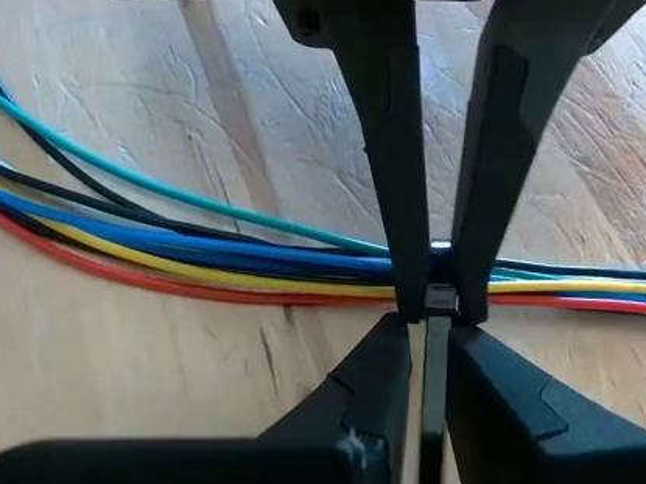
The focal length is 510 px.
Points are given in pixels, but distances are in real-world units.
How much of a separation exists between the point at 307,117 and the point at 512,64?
0.067 meters

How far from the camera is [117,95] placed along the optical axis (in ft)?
0.470

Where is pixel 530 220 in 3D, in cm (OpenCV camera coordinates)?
(5.5, -0.6, 12.9)

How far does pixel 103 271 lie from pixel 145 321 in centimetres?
1.6

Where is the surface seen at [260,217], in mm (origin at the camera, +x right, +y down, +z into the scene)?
(-15, -6, 127)

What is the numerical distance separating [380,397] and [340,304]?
53 millimetres

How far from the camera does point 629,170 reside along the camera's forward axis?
0.137 meters

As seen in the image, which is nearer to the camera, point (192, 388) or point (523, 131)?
point (523, 131)

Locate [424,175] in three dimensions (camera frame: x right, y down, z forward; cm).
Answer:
(1.9, -1.3, 9.4)

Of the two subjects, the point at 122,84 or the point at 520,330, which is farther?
the point at 122,84

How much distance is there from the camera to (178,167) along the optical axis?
0.134 metres

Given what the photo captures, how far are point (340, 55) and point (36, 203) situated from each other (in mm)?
84

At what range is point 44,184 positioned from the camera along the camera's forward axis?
0.131 m

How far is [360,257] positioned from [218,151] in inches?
1.87

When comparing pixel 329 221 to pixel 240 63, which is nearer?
pixel 329 221

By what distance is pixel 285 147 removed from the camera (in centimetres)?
13.8

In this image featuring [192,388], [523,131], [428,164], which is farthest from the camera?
[428,164]

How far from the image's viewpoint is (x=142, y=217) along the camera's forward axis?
128 millimetres

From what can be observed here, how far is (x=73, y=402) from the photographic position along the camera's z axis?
4.28 inches

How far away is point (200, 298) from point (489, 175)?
0.228ft

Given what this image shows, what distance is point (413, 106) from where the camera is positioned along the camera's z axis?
0.301ft

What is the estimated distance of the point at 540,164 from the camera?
0.137m

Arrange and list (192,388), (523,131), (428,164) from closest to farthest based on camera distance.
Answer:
1. (523,131)
2. (192,388)
3. (428,164)
